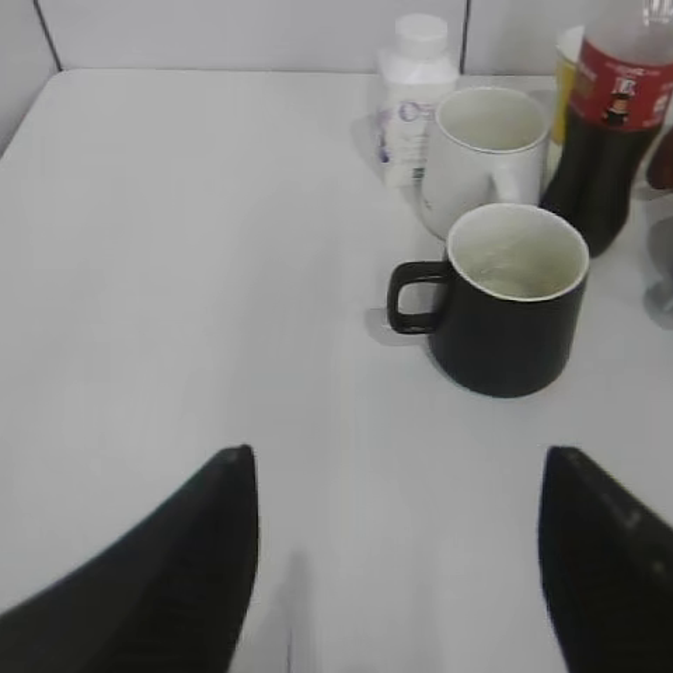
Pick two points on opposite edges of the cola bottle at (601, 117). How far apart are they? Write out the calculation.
Physical size ≈ 5.5 cm
Edge pixels: (570, 109), (658, 132)
Apparent size = √((658 - 570)² + (132 - 109)²) = 91 px
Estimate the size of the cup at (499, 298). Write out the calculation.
Physical size ≈ 10.4 cm
Edge pixels: (393, 273), (576, 316)
Apparent size = √((576 - 393)² + (316 - 273)²) = 188 px
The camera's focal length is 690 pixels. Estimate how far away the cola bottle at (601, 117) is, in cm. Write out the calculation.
Distance from the camera = focal length · physical size / apparent size = 690 · 5.5 / 91 = 41.7 cm
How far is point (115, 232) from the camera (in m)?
0.51
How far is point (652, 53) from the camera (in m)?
0.39
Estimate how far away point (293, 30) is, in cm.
65.0
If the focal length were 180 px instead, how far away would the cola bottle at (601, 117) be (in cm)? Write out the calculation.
Distance from the camera = focal length · physical size / apparent size = 180 · 5.5 / 91 = 10.9 cm
